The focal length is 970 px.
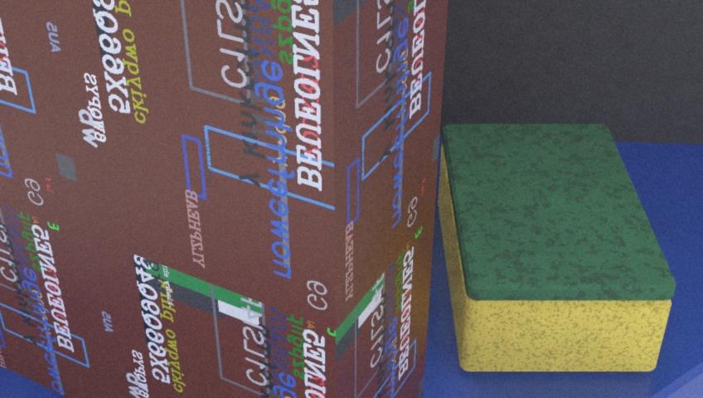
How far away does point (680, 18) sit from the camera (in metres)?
0.377

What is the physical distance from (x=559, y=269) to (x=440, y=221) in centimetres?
8.1

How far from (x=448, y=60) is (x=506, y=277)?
139mm

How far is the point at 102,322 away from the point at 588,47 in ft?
0.742

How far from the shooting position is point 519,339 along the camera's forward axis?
28.8 cm

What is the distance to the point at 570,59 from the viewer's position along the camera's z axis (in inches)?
15.33

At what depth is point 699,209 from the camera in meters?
0.369

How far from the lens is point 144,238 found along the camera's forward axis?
230mm

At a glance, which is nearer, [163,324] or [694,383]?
[163,324]

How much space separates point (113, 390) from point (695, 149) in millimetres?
260

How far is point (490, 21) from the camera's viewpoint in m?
0.383

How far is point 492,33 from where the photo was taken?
0.385m

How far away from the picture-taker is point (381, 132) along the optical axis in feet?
0.671

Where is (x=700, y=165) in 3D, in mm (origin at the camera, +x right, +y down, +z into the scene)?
(143, -14, 395)

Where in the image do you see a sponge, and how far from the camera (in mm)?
[549,251], 289 mm

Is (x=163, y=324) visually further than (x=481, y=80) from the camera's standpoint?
No

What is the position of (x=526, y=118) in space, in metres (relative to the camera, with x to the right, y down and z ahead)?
(0.073, -0.034, 0.406)

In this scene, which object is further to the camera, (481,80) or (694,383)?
(481,80)
